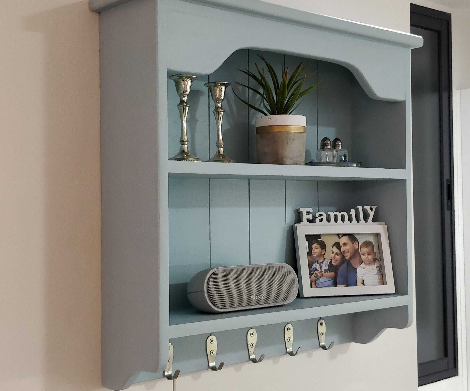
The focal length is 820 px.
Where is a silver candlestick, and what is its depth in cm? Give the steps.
Pixel: (183, 109)
Opposite edges: (182, 74), (184, 160)
Size in the image = √((184 − 182)² + (160 − 74)²) = 86 px
Physical size ≈ 15.8 cm
Depth = focal length × physical size / size in the image = 820 × 15.8 / 86 = 150.7 cm
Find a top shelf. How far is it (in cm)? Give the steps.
Pixel: (277, 171)
Opposite edges: (167, 169), (407, 175)
Size in the image = √((407 − 167)² + (175 − 169)²) = 240 px
Physical size ≈ 44.5 cm
Depth = focal length × physical size / size in the image = 820 × 44.5 / 240 = 152.0 cm
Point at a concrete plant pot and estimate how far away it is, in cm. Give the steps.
Pixel: (280, 139)
Opposite edges: (277, 115), (284, 164)
Size in the image = √((284 − 277)² + (164 − 115)²) = 49 px
Physical size ≈ 9.5 cm
Depth = focal length × physical size / size in the image = 820 × 9.5 / 49 = 159.0 cm
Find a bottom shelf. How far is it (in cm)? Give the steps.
Pixel: (275, 314)
Opposite edges: (169, 325), (408, 299)
Size in the image = √((408 − 169)² + (325 − 299)²) = 240 px
Physical size ≈ 44.8 cm
Depth = focal length × physical size / size in the image = 820 × 44.8 / 240 = 153.1 cm
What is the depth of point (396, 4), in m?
1.95
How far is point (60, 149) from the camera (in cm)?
144.9
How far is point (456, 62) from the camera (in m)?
2.44
